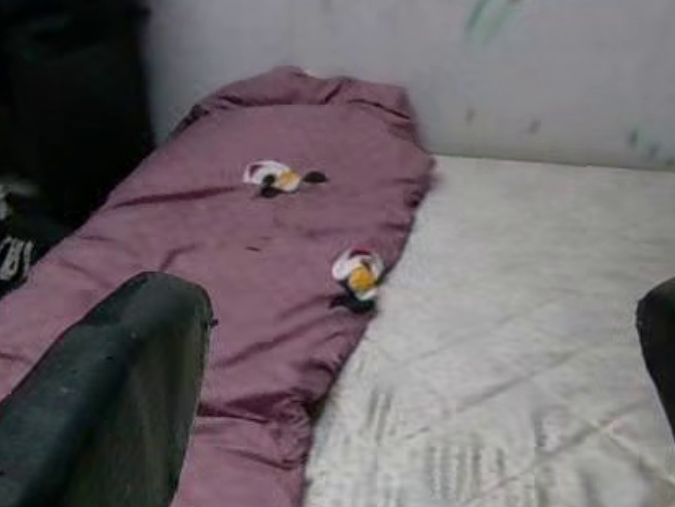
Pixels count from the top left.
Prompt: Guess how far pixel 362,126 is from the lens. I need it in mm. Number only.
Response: 1174

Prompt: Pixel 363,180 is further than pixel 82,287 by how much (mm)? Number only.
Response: 215

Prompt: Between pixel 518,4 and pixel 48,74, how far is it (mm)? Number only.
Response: 800

